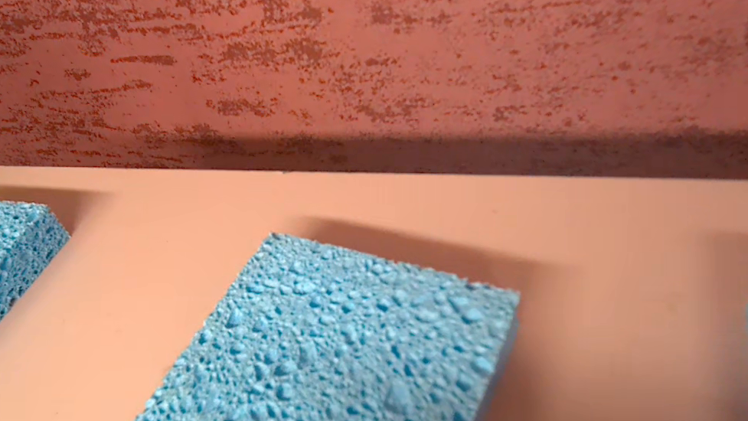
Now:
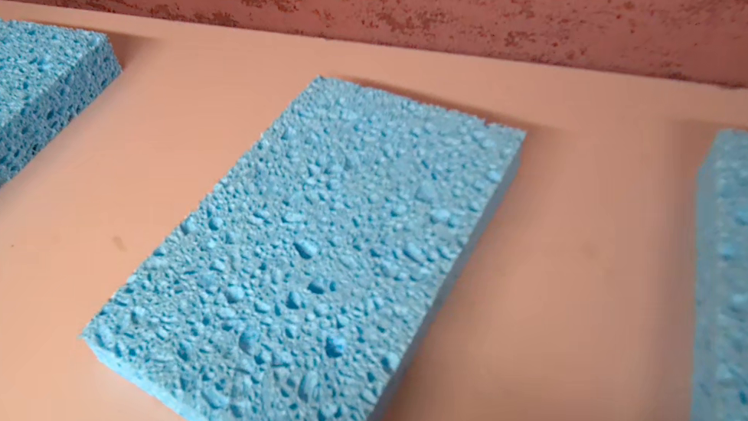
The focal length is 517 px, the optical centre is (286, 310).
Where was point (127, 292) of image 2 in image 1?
out of view
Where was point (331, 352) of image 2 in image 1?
out of view
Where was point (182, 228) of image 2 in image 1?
out of view
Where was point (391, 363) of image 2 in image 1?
out of view
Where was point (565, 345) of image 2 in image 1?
out of view
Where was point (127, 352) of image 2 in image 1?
out of view
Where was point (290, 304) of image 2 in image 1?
out of view
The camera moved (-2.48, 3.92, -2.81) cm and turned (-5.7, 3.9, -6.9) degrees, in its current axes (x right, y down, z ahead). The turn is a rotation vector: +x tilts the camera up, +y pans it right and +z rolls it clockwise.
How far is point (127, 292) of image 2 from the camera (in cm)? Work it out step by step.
Same point in image 1: out of view, so can't triangulate
Depth ≈ 13.7 cm
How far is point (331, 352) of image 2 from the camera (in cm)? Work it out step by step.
Same point in image 1: out of view, so can't triangulate
Depth ≈ 12.1 cm
